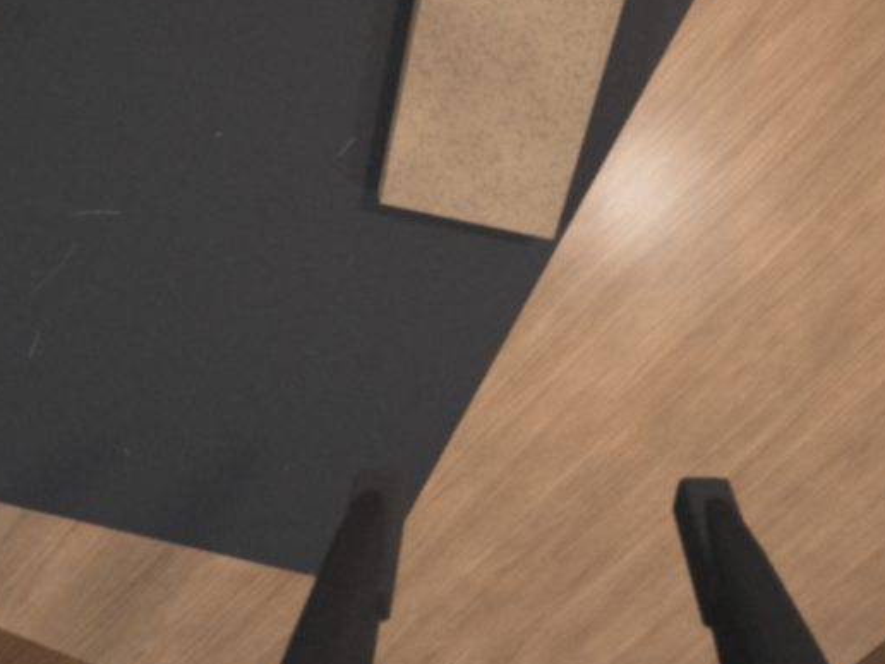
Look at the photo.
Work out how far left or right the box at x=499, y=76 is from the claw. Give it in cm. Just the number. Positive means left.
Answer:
+0.9
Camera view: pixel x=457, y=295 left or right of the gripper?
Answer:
left
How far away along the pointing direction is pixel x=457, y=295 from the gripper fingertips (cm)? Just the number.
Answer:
25.9
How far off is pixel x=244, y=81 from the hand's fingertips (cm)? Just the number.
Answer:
29.7
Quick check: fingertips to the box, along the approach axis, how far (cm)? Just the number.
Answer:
25.9
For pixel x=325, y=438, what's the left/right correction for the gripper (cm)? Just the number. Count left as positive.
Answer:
+12.3
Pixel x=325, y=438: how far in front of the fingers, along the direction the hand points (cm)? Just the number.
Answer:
22.3
